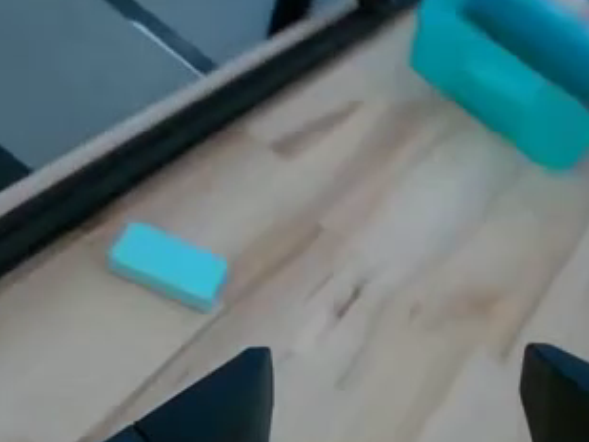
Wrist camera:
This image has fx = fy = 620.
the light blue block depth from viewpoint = 34.5 centimetres.
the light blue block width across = 3.3 centimetres.
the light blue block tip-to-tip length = 6.6 centimetres.
